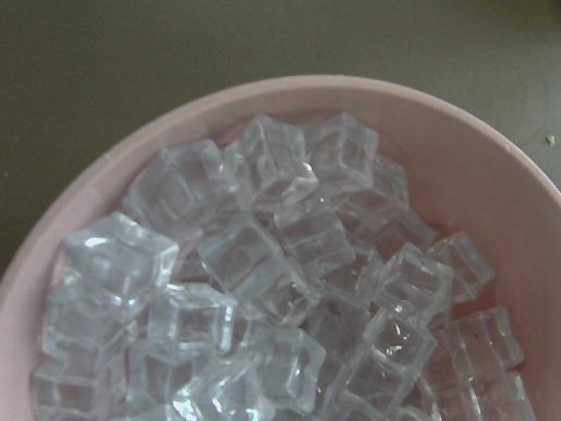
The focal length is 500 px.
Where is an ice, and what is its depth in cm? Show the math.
Pixel: (456, 251)
Edges: (447, 238), (478, 295)
Size in the image = √((478 - 447)² + (295 - 238)²) = 65 px
Actual size ≈ 2.8 cm
Distance = focal length · actual size / size in the image = 500 · 2.8 / 65 = 21.5 cm
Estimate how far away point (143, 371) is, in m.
0.167
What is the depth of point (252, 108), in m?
0.153
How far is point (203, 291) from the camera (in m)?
0.177
